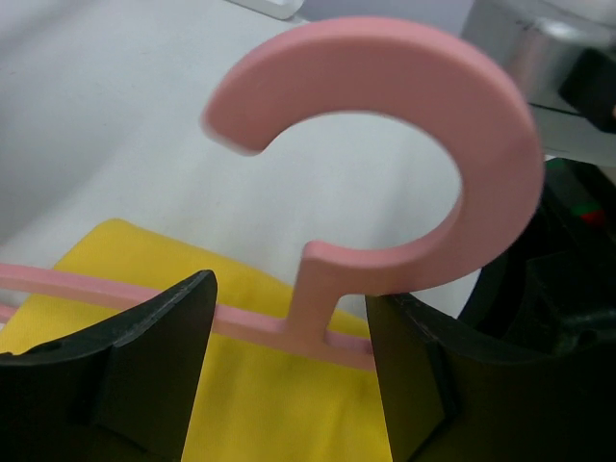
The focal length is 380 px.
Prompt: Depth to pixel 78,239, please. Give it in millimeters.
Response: Maybe 279 mm.

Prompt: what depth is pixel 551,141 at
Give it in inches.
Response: Close to 3.0 in.

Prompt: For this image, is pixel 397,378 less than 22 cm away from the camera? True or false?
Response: true

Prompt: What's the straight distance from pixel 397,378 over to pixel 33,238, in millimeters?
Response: It's about 284 mm.

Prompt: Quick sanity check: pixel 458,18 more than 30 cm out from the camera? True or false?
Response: true

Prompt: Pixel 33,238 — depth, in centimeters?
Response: It's 27.2 cm away.

